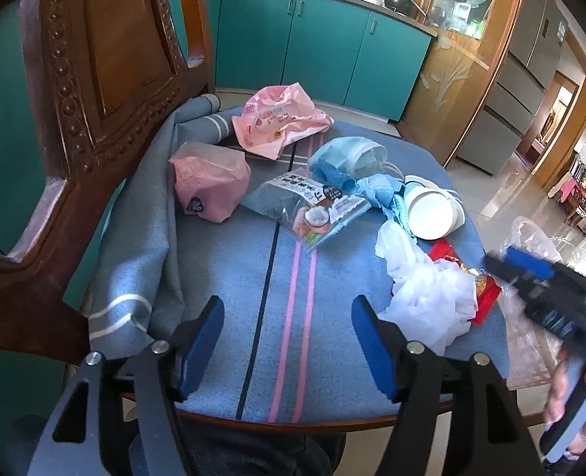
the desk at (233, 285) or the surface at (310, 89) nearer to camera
The desk at (233, 285)

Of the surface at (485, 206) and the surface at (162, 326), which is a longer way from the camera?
The surface at (485, 206)

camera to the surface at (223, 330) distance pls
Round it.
15 cm

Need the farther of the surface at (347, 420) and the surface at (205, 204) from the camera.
The surface at (205, 204)

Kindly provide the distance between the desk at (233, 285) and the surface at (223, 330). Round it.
4 cm

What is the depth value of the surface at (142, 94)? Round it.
15 cm

